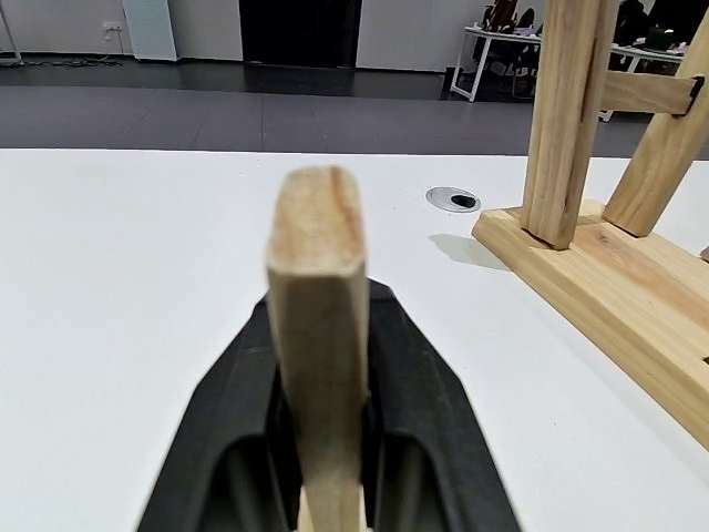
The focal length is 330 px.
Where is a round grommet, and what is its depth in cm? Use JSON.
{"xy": [454, 200], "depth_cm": 36.2}
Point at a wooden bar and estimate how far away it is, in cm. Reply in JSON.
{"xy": [670, 144], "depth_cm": 26.3}
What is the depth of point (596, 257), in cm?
25.5
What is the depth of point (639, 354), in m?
0.19
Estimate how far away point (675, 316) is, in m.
0.21
